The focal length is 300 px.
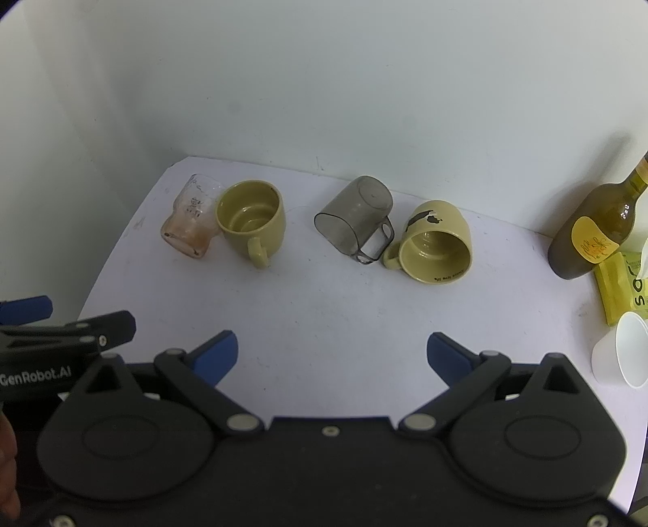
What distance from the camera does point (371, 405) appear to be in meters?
0.31

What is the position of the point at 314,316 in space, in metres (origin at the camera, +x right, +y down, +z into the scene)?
(-0.023, 0.068, 0.361)

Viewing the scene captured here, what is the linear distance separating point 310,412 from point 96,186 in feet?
2.48

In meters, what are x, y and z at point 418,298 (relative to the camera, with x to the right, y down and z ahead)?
(0.107, 0.049, 0.367)

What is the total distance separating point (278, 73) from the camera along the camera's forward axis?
31.7 centimetres

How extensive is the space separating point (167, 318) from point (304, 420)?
1.249 feet

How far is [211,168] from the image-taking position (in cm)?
49.1

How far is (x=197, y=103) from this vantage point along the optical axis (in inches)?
15.21

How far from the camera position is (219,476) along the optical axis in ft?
0.13

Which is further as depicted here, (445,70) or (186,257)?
(186,257)

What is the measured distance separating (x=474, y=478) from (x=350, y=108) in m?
0.38

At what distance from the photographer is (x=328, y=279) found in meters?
0.38

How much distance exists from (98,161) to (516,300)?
915 mm

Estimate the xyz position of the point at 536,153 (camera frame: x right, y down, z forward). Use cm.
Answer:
(25.3, -13.3, 29.5)

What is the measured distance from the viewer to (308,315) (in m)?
0.36

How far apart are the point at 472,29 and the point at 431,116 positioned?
0.405 ft

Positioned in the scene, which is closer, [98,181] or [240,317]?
[240,317]

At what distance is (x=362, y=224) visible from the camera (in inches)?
13.97

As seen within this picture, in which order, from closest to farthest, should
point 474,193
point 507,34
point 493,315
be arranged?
point 507,34
point 493,315
point 474,193

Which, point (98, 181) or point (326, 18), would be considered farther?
point (98, 181)

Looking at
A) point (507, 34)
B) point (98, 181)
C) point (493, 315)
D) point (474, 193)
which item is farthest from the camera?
point (98, 181)

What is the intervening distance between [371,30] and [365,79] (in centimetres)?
6.4

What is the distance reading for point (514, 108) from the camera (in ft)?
0.85
